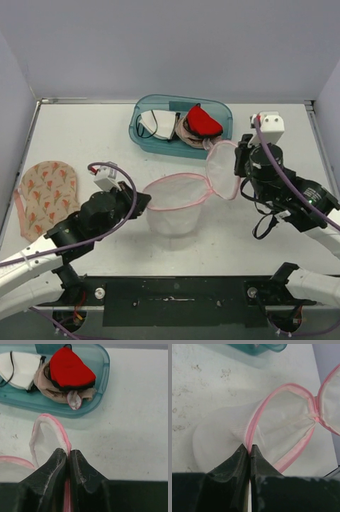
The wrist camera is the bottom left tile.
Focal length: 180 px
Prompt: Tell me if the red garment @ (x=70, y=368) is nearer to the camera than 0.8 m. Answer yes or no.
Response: yes

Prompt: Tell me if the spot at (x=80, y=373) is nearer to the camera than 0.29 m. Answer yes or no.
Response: no

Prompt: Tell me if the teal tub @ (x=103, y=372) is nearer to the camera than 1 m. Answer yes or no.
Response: yes

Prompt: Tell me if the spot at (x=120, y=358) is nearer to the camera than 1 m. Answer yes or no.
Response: yes

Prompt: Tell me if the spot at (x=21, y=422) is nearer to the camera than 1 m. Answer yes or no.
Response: yes

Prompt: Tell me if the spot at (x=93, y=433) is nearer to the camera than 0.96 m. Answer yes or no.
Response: yes

